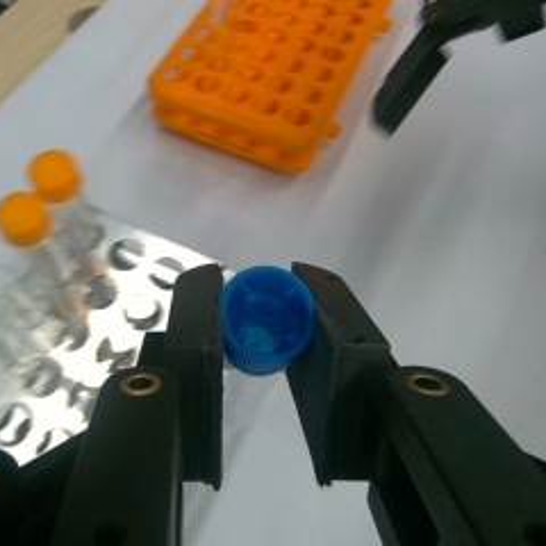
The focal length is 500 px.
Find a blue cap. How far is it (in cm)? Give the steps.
Pixel: (267, 319)
Edges: (268, 267), (268, 374)
Apparent span = 374 - 267 = 107 px
Real span: about 1.9 cm
Distance from the camera = focal length * real span / apparent span = 500 * 1.9 / 107 = 8.9 cm
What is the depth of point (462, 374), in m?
0.30
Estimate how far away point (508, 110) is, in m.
0.39
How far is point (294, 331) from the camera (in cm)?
9.1
